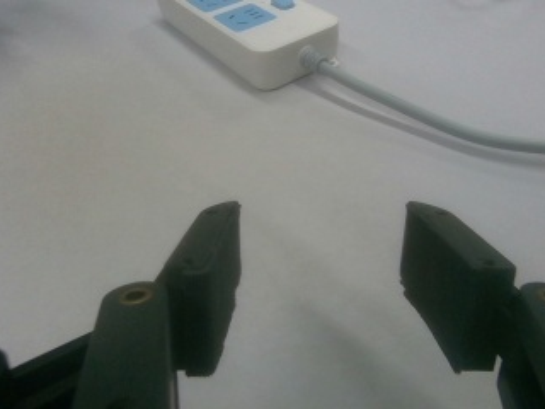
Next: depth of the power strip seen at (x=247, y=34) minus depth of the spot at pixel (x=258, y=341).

9.8 cm behind.

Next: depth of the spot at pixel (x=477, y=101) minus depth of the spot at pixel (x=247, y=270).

6.4 cm behind.

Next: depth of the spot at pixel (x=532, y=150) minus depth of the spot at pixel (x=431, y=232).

10.4 cm behind.

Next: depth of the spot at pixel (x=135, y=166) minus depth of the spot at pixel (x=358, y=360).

7.5 cm behind.

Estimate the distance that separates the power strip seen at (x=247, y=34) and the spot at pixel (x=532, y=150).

I get 18.2 cm.

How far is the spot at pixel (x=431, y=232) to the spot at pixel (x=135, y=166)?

Estimated: 17.4 cm.

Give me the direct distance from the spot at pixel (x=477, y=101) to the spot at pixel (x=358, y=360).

They're about 18.2 cm apart.

